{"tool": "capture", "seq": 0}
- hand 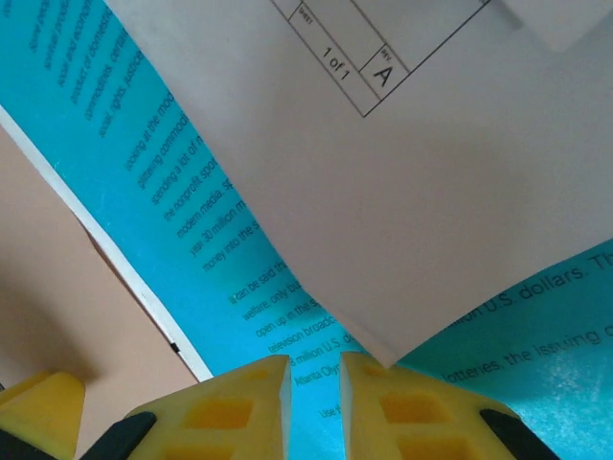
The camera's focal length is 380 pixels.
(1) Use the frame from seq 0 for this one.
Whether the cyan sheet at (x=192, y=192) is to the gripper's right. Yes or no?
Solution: no
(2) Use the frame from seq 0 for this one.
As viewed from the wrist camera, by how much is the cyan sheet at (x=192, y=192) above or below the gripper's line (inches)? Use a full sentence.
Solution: The up/down move of the end effector in its own frame that lines it up with the cyan sheet at (x=192, y=192) is 1.5 inches up.
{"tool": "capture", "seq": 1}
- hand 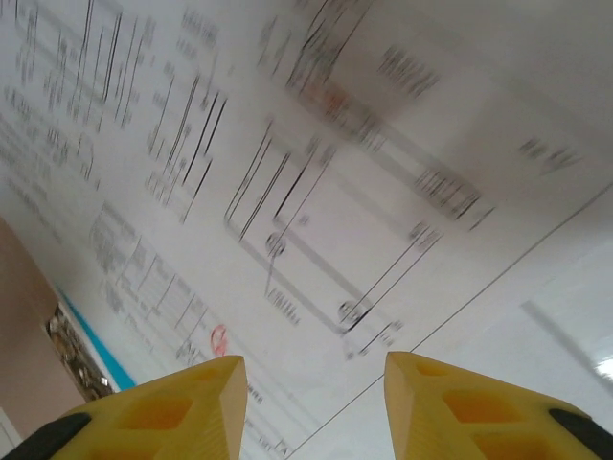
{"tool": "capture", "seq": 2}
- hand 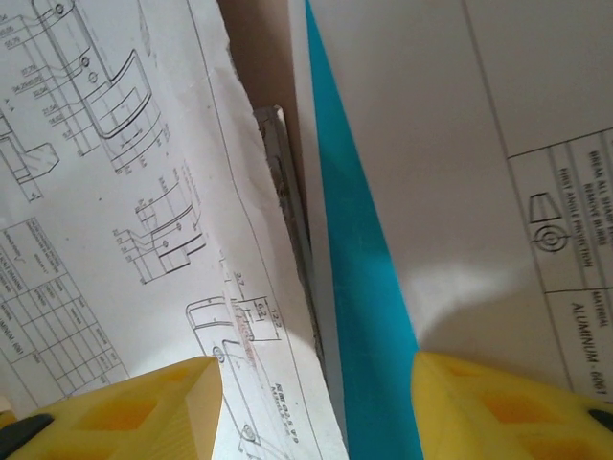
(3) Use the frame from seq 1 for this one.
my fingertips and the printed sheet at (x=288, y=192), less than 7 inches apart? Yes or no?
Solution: yes
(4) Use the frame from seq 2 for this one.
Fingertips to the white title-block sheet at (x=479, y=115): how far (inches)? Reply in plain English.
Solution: Straight-line range from the fingertips to the white title-block sheet at (x=479, y=115): 2.7 inches.
